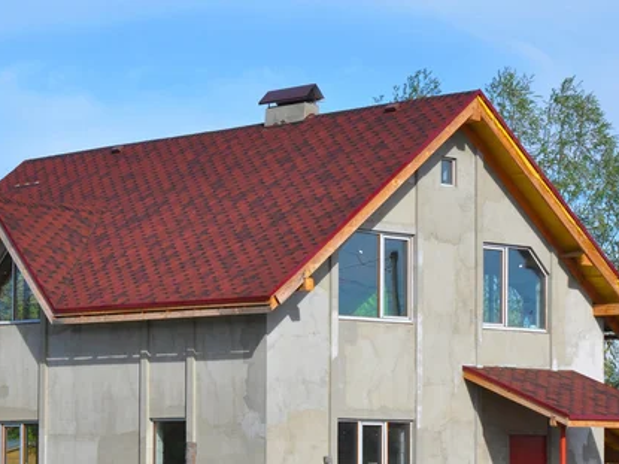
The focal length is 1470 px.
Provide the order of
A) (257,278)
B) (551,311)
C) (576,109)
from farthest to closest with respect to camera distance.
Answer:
(576,109) > (551,311) > (257,278)

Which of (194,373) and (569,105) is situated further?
(569,105)

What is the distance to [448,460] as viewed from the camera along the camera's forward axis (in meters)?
24.7

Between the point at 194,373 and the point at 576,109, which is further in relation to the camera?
the point at 576,109

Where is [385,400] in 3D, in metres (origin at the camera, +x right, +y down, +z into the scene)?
(1.24, 2.74, 23.90)

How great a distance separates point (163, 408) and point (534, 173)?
7.69 meters

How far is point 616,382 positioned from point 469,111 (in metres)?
20.6

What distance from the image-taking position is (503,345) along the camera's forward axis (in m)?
26.1

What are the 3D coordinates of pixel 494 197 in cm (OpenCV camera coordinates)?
(331, -61, 2637)

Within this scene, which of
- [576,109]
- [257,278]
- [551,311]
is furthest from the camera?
[576,109]

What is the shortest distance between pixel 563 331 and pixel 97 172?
1011 cm

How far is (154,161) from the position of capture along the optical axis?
29616 millimetres

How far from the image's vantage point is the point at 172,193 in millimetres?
27508

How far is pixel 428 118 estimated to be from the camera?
25.3m

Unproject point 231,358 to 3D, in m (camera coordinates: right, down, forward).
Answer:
(-1.21, 1.98, 22.86)

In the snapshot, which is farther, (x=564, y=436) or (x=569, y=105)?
(x=569, y=105)

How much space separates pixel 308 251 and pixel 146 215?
5.63 meters

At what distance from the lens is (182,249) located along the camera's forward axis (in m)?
24.8

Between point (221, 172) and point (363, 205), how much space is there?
5362 millimetres

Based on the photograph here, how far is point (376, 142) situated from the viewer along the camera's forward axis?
25.4m

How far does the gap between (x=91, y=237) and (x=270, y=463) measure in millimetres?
6791

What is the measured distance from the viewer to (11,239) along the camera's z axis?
25218 mm

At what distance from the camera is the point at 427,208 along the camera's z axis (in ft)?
82.2
